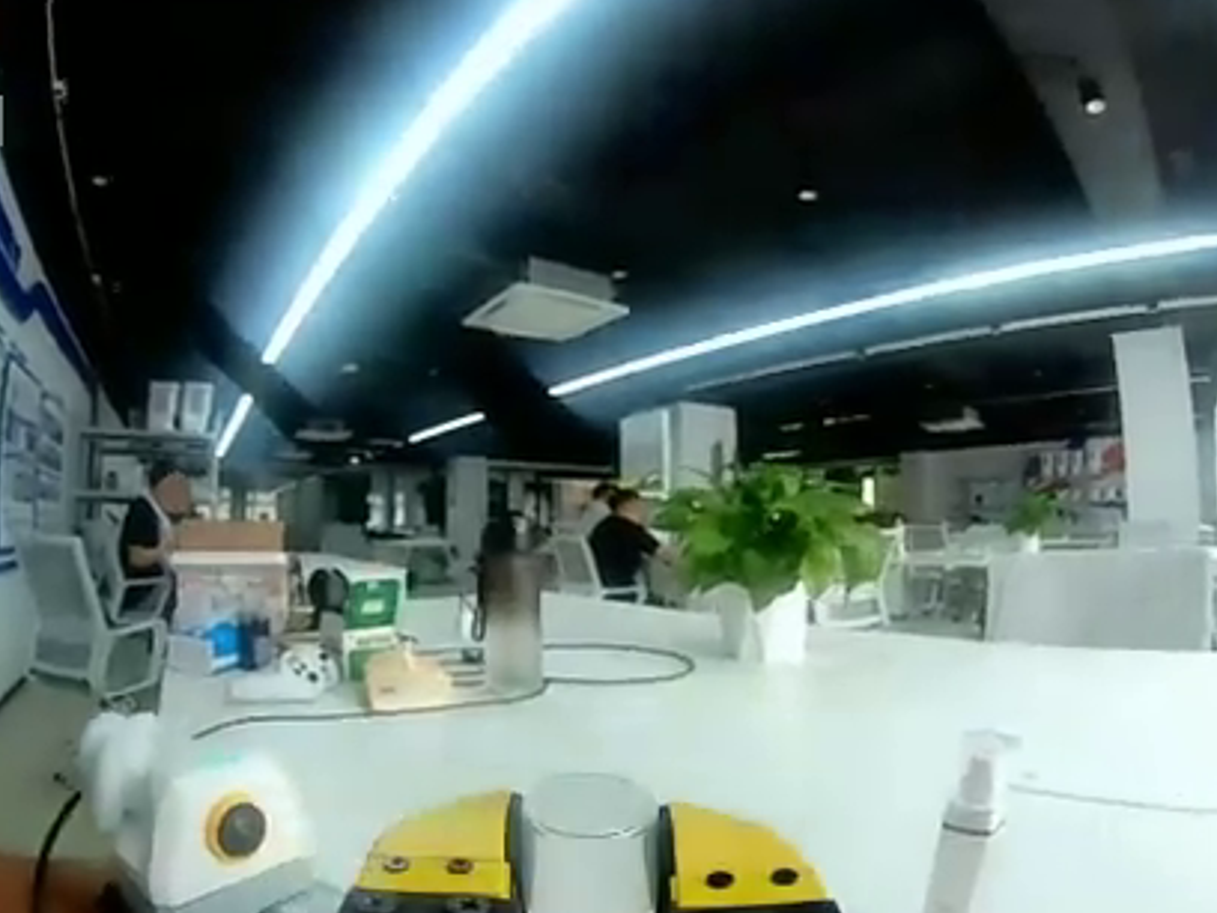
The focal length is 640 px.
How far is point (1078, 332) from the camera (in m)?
4.113
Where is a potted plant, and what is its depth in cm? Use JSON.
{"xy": [771, 532], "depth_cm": 90.5}
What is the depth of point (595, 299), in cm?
406.1
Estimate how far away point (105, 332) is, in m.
3.901
